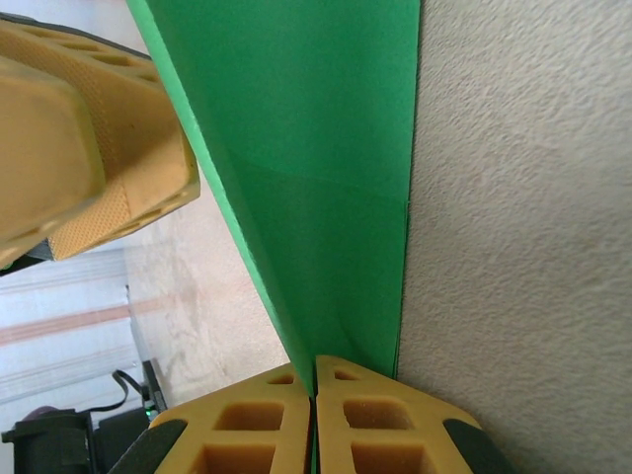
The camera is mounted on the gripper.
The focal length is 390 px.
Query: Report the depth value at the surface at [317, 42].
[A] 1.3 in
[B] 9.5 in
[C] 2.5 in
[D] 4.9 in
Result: [C]
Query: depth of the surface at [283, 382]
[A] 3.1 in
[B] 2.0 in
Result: [A]
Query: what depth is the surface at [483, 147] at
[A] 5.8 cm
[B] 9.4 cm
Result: [A]
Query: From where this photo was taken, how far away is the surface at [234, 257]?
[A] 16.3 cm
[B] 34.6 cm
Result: [A]
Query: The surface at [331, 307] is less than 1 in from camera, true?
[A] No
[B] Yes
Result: [A]
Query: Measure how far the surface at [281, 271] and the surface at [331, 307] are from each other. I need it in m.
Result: 0.015 m
